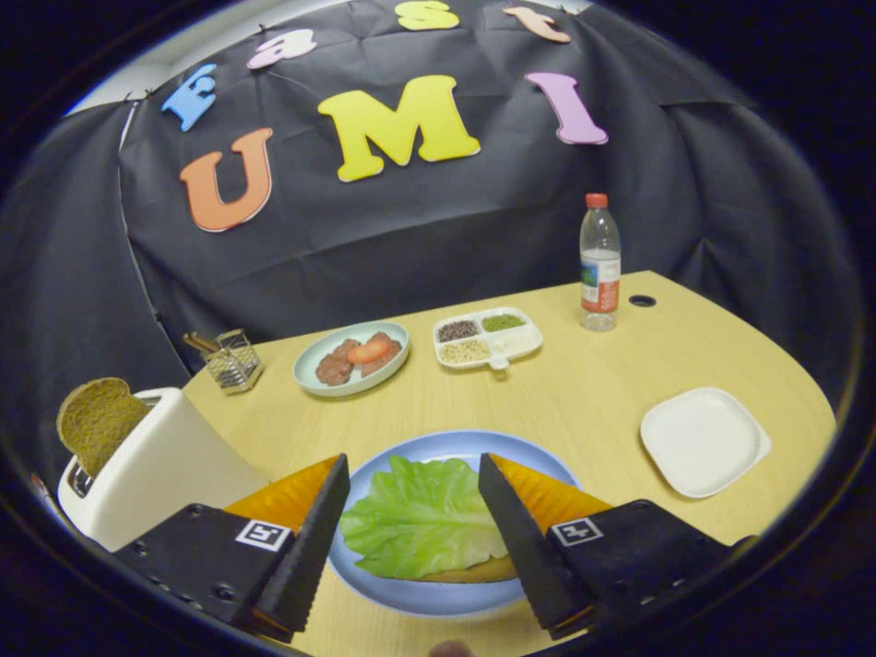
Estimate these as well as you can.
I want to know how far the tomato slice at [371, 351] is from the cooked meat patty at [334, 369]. 2.8 inches.
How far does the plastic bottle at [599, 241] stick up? 9.0 inches.
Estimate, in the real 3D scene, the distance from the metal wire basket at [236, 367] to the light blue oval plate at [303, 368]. 5.4 inches.
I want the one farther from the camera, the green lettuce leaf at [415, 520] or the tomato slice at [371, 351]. The tomato slice.
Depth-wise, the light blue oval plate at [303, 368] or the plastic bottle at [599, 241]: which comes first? The plastic bottle.
